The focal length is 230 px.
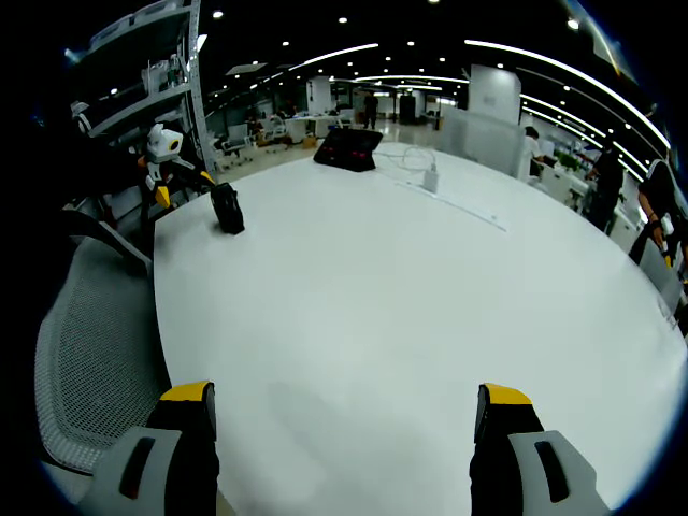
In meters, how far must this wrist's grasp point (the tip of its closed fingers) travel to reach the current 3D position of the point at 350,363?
0.08

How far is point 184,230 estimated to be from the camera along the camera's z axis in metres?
0.42

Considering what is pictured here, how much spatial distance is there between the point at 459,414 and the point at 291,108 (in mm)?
6126

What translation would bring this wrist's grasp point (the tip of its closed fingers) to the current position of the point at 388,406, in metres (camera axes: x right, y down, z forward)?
(0.033, 0.053, 0.047)

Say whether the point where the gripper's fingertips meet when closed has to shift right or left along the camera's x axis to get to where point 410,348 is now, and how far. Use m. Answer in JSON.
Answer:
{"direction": "right", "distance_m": 0.060}

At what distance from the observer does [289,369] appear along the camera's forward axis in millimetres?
200

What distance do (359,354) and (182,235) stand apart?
1.494ft

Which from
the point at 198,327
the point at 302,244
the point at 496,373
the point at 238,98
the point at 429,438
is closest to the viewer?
the point at 429,438

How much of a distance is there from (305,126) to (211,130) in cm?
222.3

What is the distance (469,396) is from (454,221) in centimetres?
31.9

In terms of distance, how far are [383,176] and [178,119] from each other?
1.73 metres

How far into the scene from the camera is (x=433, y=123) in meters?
4.26

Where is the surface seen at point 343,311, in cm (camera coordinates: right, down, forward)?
(-0.3, 4.1, 25.0)

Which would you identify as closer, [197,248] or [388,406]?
[388,406]

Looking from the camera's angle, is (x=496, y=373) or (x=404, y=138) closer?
(x=496, y=373)

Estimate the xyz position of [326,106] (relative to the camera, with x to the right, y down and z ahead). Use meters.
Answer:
(-0.473, -4.052, 4.404)

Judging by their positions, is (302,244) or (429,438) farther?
(302,244)

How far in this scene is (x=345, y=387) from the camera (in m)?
0.19

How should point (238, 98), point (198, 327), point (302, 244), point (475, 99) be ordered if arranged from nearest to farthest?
point (198, 327)
point (302, 244)
point (475, 99)
point (238, 98)

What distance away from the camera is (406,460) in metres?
0.13

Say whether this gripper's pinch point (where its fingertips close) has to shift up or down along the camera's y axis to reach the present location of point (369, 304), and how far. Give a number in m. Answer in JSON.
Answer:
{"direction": "up", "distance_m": 0.028}

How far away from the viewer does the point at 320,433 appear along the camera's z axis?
15.6cm

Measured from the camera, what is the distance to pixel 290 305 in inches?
10.13

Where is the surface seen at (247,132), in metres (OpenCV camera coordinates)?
(-2.046, -2.963, 3.764)

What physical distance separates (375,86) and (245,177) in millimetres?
5914

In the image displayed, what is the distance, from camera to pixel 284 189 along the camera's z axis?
50.9 cm

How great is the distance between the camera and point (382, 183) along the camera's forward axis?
51.9 centimetres
